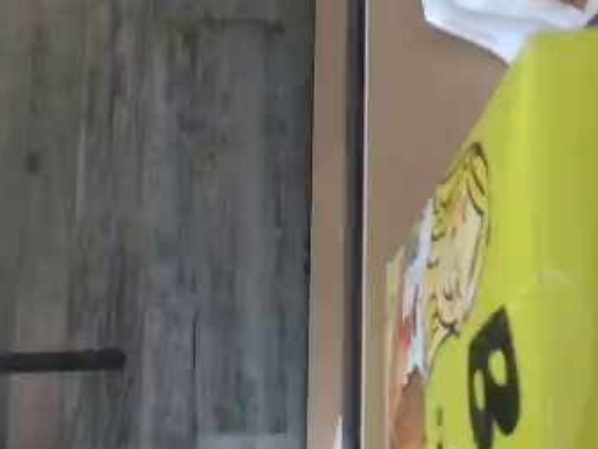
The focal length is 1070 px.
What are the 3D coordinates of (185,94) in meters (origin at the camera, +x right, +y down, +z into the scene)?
(-0.114, -0.130, 1.098)

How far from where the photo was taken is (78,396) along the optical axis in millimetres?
1007

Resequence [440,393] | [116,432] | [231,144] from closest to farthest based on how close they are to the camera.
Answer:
[440,393] → [116,432] → [231,144]

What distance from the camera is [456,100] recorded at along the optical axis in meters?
0.319

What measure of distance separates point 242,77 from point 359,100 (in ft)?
2.567

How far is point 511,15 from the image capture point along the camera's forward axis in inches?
11.62

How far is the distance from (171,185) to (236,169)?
6.6 cm

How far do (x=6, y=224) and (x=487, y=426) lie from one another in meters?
0.945

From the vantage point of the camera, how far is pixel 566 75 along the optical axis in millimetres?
156

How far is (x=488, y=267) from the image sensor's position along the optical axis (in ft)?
0.549

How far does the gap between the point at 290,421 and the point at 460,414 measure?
839 millimetres

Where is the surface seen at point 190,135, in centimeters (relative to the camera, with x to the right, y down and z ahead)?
(-10.8, -8.8, 108.5)

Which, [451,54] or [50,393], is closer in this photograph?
[451,54]

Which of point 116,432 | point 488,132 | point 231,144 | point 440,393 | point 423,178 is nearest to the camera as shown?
point 488,132

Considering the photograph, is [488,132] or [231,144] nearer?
[488,132]

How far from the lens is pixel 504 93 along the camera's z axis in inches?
6.76

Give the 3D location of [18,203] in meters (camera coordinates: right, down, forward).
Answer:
(-0.270, -0.020, 1.061)

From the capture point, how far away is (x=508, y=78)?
6.68 inches

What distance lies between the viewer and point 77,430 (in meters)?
0.998

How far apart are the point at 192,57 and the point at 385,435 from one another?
0.869 m

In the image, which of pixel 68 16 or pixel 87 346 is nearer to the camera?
pixel 87 346

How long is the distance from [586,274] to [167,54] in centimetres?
99.5

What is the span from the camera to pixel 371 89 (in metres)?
0.320
